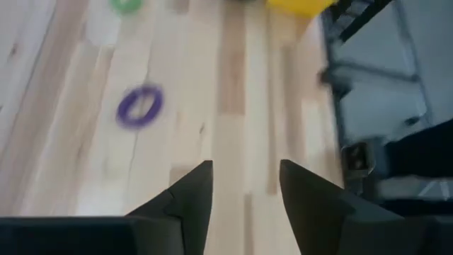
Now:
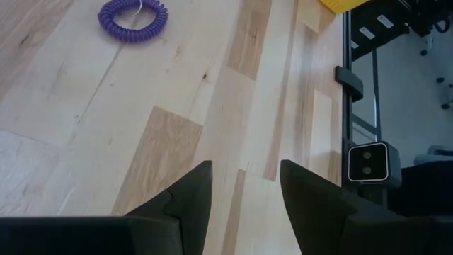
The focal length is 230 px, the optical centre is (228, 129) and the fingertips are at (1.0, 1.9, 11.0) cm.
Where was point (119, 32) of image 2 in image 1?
[133, 121]
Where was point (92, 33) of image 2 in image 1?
[116, 128]
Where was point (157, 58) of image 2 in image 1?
[164, 128]
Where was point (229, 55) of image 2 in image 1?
[218, 104]
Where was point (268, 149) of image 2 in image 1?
[267, 169]
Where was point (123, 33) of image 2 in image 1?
[136, 120]
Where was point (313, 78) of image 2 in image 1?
[297, 91]
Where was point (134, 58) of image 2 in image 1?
[148, 135]
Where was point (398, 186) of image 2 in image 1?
[386, 171]
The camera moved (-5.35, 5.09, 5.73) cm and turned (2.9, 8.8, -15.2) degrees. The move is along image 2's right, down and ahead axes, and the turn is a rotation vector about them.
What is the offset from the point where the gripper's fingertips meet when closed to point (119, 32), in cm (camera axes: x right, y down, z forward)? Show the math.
Same point in image 1: (133, 121)
Lens distortion: small
Without the rotation = (133, 121) rotated by (-2.9, -8.8, 15.2) degrees = (94, 101)
Parallax in y = 101 - 32 = 69 px
Pixels from centre = 101 - 129 = -28 px
Depth = (focal length * move down - pixels from centre * move ahead) / parallax = (230 * 5.09 - (-28) * 5.73) / 69 = (1170.7 - (-160.44)) / 69 = 1331.14 / 69 = 19.3 cm
Right of the camera = (x - centre x) * depth / focal length = (119 - 228) * 19.3 / 230 = -9.1 cm
Down from the camera = (y - centre y) * depth / focal length = (32 - 129) * 19.3 / 230 = -8.1 cm
From the fingertips = (right, down, depth) - fingertips = (-9.1, -8.1, 19.3) - (1.0, 1.9, 11.0) = (-10.1, -10.0, 8.3) cm
Between the fingers? no
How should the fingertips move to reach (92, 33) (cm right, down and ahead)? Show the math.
Same point in image 1: (116, 128)
Lens distortion: small
Without the rotation = (116, 128) rotated by (-2.9, -8.8, 15.2) degrees = (72, 103)
Parallax in y = 103 - 33 = 70 px
Pixels from centre = 103 - 129 = -26 px
Depth = (focal length * move down - pixels from centre * move ahead) / parallax = (230 * 5.09 - (-26) * 5.73) / 70 = (1170.7 - (-148.98)) / 70 = 1319.68 / 70 = 18.9 cm
Right of the camera ~ -11.3 cm
Down from the camera ~ -8.0 cm
From the fingertips = (right, down, depth) - fingertips = (-11.3, -8.0, 18.9) - (1.0, 1.9, 11.0) = (-12.3, -9.9, 7.9) cm
Between the fingers? no
